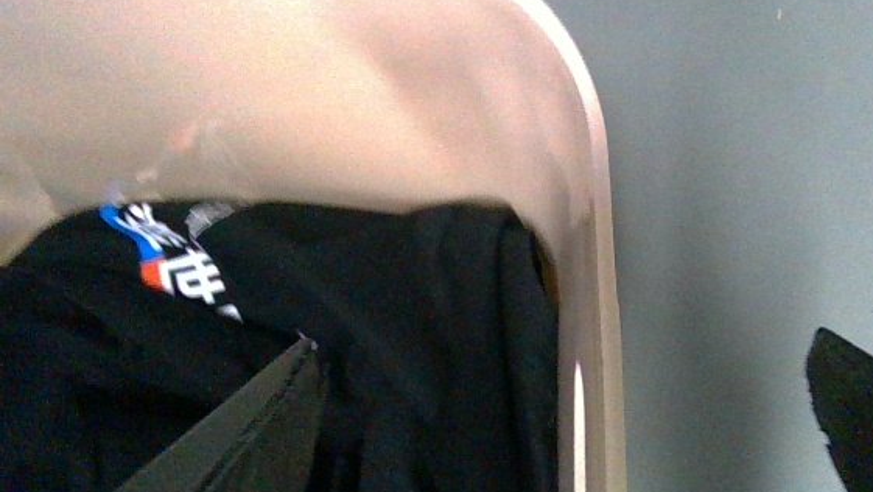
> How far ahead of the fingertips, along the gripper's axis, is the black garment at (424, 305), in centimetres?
12.6
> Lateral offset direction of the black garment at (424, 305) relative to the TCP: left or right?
left
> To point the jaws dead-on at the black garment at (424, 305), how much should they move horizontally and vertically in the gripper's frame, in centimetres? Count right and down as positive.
-3.9, 9.2
